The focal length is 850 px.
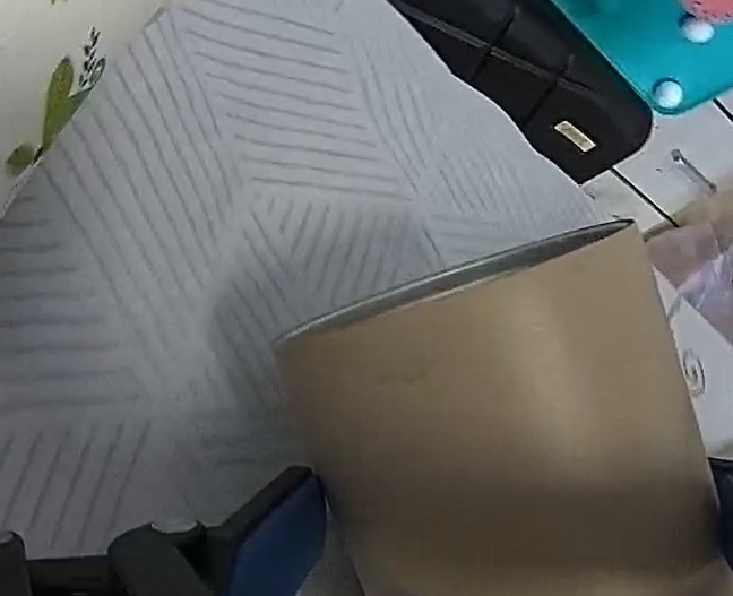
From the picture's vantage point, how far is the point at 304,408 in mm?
144

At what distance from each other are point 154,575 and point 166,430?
7.9 centimetres

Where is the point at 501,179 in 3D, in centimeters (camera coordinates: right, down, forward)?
(4.5, -4.0, 28.2)

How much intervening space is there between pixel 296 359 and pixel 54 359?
0.054m

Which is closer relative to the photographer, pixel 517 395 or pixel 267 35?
pixel 517 395

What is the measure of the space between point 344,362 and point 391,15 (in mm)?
175

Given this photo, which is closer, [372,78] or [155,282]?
[155,282]

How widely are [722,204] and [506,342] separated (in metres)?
1.162

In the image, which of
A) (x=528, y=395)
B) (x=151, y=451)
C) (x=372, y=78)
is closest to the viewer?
(x=528, y=395)

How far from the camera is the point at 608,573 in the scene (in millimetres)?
125

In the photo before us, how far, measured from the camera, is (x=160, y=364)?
0.575 ft

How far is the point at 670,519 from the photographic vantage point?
127 millimetres

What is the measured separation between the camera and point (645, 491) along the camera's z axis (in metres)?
0.125

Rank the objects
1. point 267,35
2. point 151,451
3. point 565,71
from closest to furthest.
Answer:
point 151,451 → point 267,35 → point 565,71

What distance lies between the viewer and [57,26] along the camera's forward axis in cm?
12.2

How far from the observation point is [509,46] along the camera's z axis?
73.3cm

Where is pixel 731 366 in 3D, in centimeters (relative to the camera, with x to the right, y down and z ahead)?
(16.5, 3.2, 35.8)

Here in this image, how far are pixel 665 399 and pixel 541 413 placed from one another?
0.075ft

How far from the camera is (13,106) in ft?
0.386

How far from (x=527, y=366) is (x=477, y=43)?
2.173 feet

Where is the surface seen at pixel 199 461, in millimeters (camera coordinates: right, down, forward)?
(-36, 34, 173)

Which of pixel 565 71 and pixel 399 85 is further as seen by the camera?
pixel 565 71

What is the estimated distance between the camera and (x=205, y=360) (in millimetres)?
183
